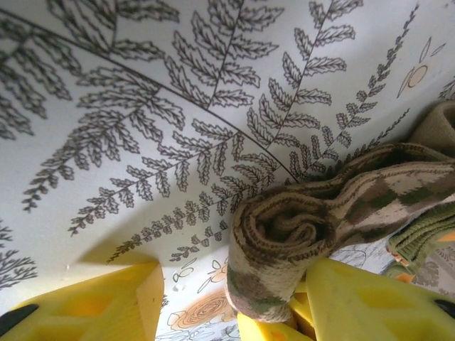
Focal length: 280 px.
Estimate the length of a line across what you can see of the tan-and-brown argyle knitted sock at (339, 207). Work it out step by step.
True size ≈ 8.8 cm
Endpoints: (226, 288), (426, 147)
Size in pixels = √((426 - 226)² + (288 - 147)²) = 245 px
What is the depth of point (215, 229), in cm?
9.4
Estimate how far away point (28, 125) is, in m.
0.044
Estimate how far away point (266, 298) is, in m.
0.093
